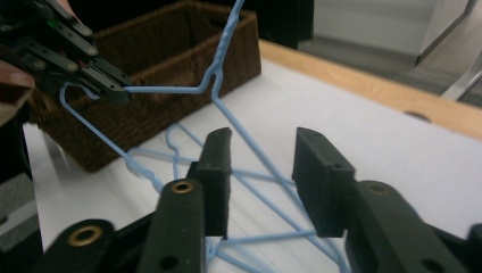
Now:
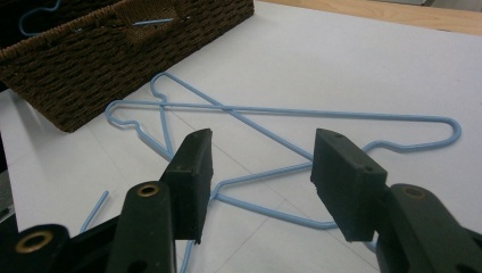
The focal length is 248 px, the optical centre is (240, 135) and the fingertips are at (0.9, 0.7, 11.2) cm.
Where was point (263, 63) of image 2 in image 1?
[264, 126]
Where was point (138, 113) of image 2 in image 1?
[153, 161]
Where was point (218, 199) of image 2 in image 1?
[218, 256]
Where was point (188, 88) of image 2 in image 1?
[197, 142]
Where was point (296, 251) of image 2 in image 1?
out of view
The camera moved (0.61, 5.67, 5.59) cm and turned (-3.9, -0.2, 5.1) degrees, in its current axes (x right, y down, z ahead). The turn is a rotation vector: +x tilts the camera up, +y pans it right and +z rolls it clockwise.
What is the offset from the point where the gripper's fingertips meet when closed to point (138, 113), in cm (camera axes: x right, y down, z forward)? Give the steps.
In image 1: (153, 161)
Lens distortion: small
Without the rotation = (153, 161) rotated by (3.9, 0.2, -5.1) degrees = (156, 152)
Parallax in y = 152 − 113 = 39 px
Pixels from centre = 152 − 135 = 17 px
Depth = (focal length × move down − pixels from centre × move ahead) ÷ parallax = (248 × 5.67 − 17 × 5.59) ÷ 39 = (1406.16 − 95.03) ÷ 39 = 1311.13 ÷ 39 = 33.6 cm
Right of the camera = (x − centre x) × depth ÷ focal length = (138 − 240) × 33.6 ÷ 248 = -13.8 cm
Down from the camera = (y − centre y) × depth ÷ focal length = (113 − 135) × 33.6 ÷ 248 = -3.0 cm
From the fingertips = (right, down, depth) − fingertips = (-13.8, -3.0, 33.6) − (0.9, 0.7, 11.2) = (-14.7, -3.7, 22.4) cm
Between the fingers? no
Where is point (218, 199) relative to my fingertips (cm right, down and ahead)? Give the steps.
In image 1: (218, 256)
Lens distortion: small
Without the rotation = (218, 256) rotated by (3.9, 0.2, -5.1) degrees = (229, 237)
Parallax in y = 237 − 199 = 38 px
Pixels from centre = 237 − 135 = 102 px
Depth = (focal length × move down − pixels from centre × move ahead) ÷ parallax = (248 × 5.67 − 102 × 5.59) ÷ 38 = (1406.16 − 570.18) ÷ 38 = 835.98 ÷ 38 = 22.0 cm
Right of the camera = (x − centre x) × depth ÷ focal length = (218 − 240) × 22.0 ÷ 248 = -2.0 cm
Down from the camera = (y − centre y) × depth ÷ focal length = (199 − 135) × 22.0 ÷ 248 = 5.7 cm
From the fingertips = (right, down, depth) − fingertips = (-2.0, 5.7, 22.0) − (0.9, 0.7, 11.2) = (-2.9, 5.0, 10.8) cm
Between the fingers? no
